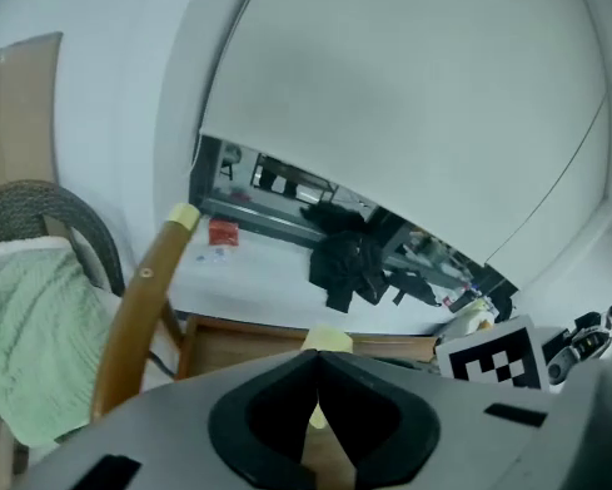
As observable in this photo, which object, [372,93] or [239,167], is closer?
[372,93]

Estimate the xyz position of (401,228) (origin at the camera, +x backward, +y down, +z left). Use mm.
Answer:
(-834, -82, -448)

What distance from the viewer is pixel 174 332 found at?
16.3 centimetres

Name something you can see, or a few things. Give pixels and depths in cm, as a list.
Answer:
- cloth [328, 340]: 18.8 cm

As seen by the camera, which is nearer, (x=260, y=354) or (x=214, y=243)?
(x=260, y=354)

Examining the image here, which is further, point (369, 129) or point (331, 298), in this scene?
point (331, 298)

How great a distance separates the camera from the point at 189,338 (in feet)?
0.616

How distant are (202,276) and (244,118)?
19.77 inches

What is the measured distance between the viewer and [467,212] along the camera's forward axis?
73.7 cm

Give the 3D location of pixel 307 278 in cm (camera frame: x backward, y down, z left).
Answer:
(-76.8, 13.9, -0.5)

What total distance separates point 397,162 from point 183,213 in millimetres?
658

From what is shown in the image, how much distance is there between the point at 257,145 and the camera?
53.4 centimetres

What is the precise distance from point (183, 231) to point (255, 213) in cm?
74.7

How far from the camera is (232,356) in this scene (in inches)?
8.10

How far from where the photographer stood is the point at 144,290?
3.92 inches

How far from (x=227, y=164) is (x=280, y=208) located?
0.627m

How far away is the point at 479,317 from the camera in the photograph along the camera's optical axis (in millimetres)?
946

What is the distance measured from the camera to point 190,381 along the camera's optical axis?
0.059 m
